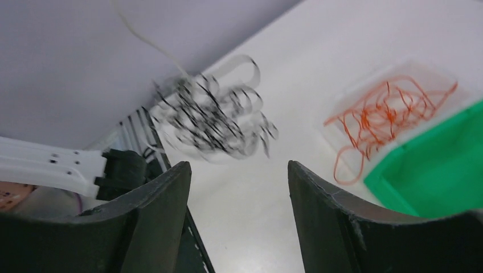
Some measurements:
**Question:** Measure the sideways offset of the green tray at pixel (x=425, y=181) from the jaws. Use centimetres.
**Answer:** Approximately 26.6 centimeters to the right.

